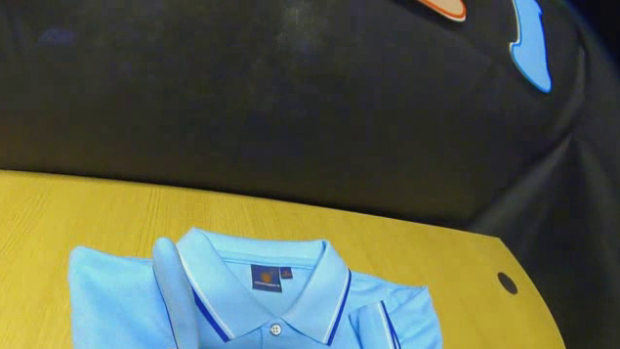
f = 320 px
Operator: What depth would a depth sensor at the camera report for the point at (x=33, y=286)? [centimeters]
Robot: 13.5cm
Operator: In terms of depth, which comes first from the camera: the point at (x=370, y=160) or the point at (x=336, y=288)?
Robot: the point at (x=336, y=288)
Operator: Not the pixel distance, the real one: how far is the point at (x=368, y=186) from the point at (x=294, y=125)? [centimeters]
Robot: 13.8cm
Operator: Quick one: depth of the point at (x=274, y=82)? [centimeters]
Robot: 28.2cm
Operator: Is the point at (x=294, y=125) or the point at (x=16, y=297) the nearer one?
Robot: the point at (x=16, y=297)
Operator: the depth at the point at (x=368, y=186)? [centimeters]
Robot: 39.4cm
